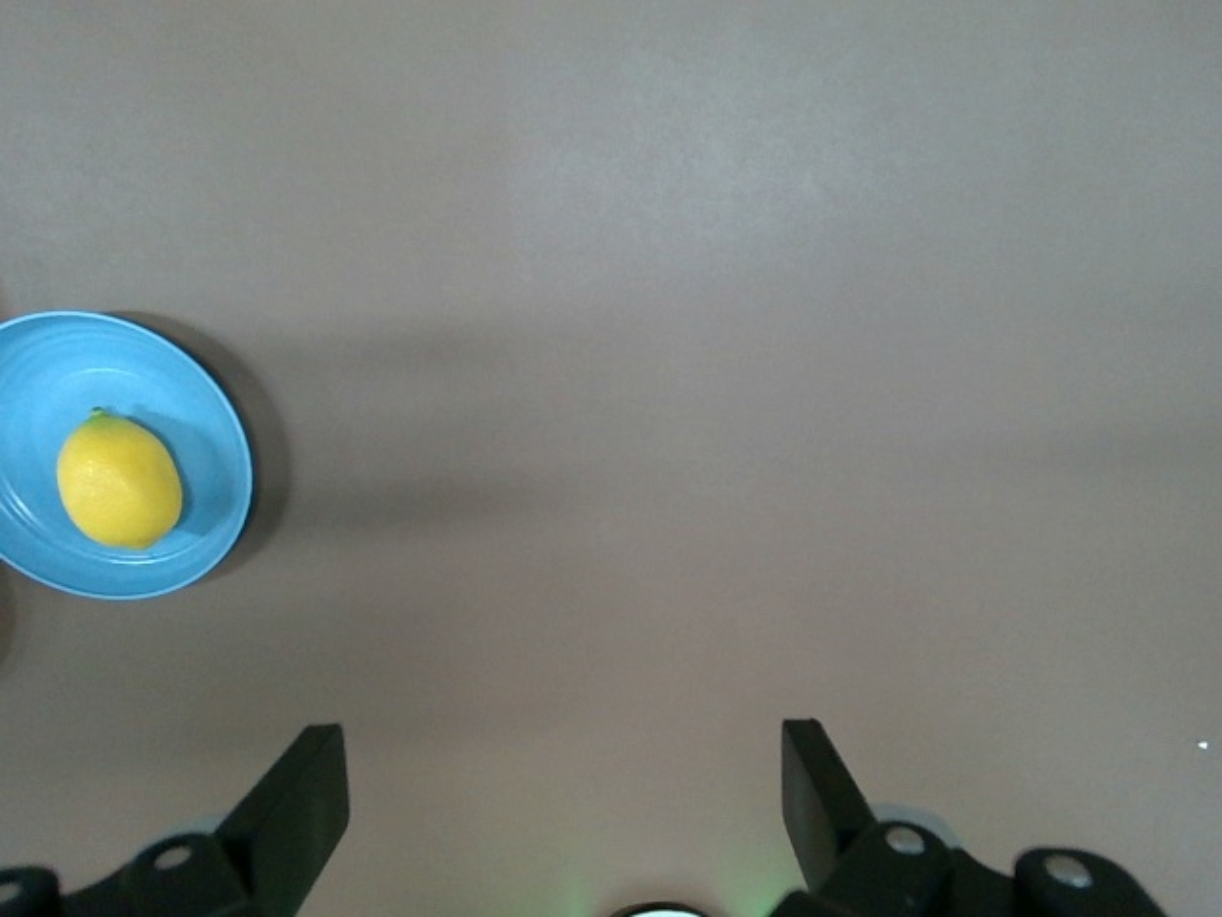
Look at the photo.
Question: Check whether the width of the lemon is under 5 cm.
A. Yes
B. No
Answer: B

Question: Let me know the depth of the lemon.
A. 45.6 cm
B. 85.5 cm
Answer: A

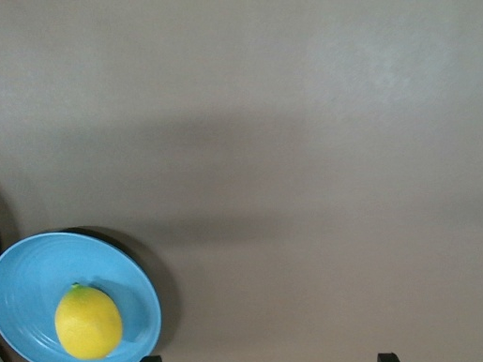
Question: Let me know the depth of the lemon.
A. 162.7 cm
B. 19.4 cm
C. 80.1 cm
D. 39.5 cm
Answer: D

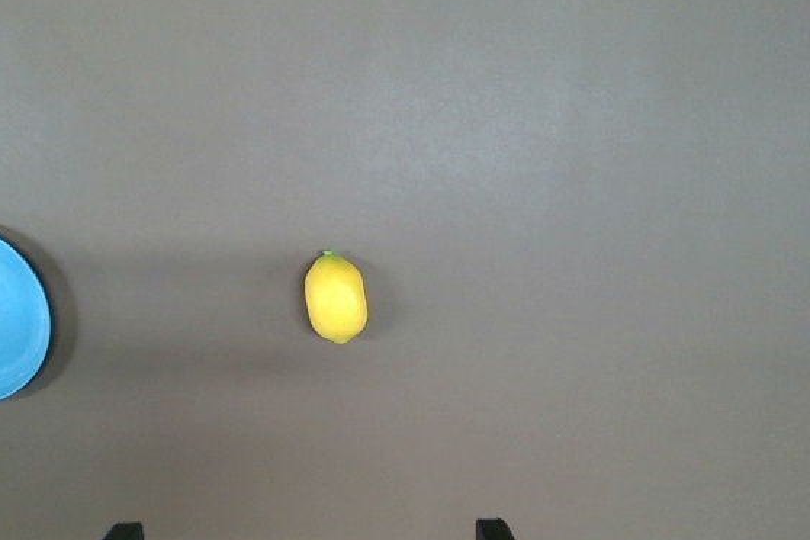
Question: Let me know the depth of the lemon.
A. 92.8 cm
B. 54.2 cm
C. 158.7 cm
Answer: B

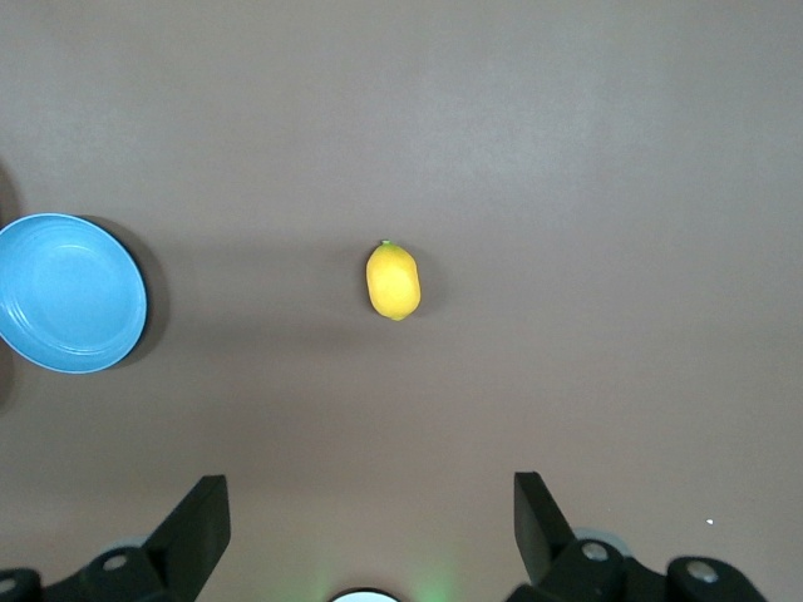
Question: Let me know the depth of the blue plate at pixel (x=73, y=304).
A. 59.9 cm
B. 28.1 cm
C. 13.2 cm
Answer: A

